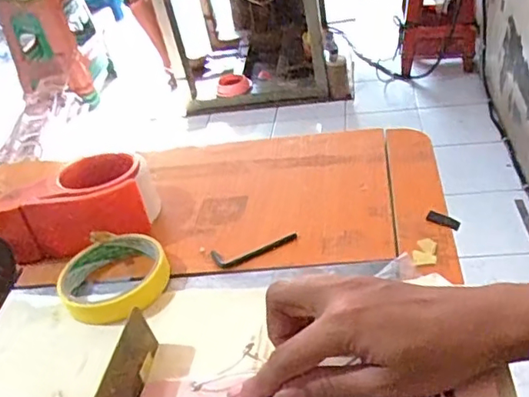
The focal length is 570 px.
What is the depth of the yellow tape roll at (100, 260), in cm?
47.9
